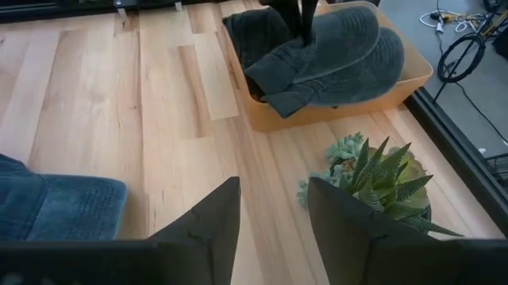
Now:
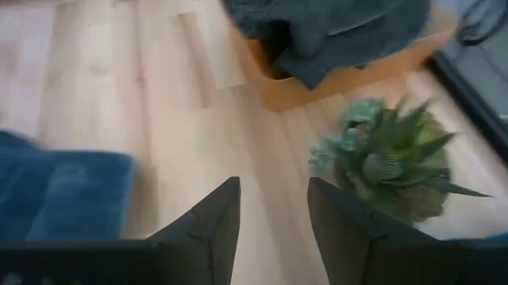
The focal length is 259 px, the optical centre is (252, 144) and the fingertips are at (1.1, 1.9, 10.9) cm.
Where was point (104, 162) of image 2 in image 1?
[96, 189]
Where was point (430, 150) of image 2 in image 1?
[410, 190]
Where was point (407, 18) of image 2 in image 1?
[376, 73]
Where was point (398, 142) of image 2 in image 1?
[379, 181]
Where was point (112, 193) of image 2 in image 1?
[104, 219]
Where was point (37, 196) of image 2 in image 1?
[26, 221]
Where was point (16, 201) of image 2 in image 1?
[3, 226]
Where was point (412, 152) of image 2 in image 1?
[392, 191]
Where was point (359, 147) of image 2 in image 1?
[344, 184]
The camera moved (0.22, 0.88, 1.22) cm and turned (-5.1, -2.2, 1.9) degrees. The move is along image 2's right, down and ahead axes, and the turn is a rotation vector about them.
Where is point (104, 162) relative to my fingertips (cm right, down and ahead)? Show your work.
Same point in image 1: (96, 189)
Lens distortion: small
Corrected for the turn = (96, 189) rotated by (5.1, 2.2, -1.9) degrees = (112, 170)
Shift in x = 112 - 104 = 8 px, too small to triangulate
Depth by eye ≈ 26.1 cm
Right of the camera ≈ -15.1 cm
Down from the camera ≈ 1.9 cm
Offset = (right, down, depth) - fingertips = (-15.1, 1.9, 26.1) - (1.1, 1.9, 10.9) = (-16.2, 0.0, 15.2) cm
If I closed now, would that point be between the fingertips? no
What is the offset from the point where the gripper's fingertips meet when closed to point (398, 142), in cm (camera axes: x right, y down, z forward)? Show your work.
Same point in image 1: (379, 181)
Lens distortion: small
Corrected for the turn = (379, 181) rotated by (5.1, 2.2, -1.9) degrees = (391, 154)
Shift in y = 154 - 142 = 12 px
Pixels from centre = 154 - 144 = 10 px
Depth = (focal length · move down - pixels from centre · move ahead) / shift = (259 · 0.88 - 10 · 1.22) / 12 = (227.92 - 12.2) / 12 = 215.72 / 12 = 18.0 cm
Right of the camera = (x - centre x) · depth / focal length = (398 - 252) · 18.0 / 259 = 10.1 cm
Down from the camera = (y - centre y) · depth / focal length = (142 - 144) · 18.0 / 259 = -0.1 cm
Offset = (right, down, depth) - fingertips = (10.1, -0.1, 18.0) - (1.1, 1.9, 10.9) = (9.0, -2.0, 7.1) cm
If I closed now, would that point be between the fingertips? no
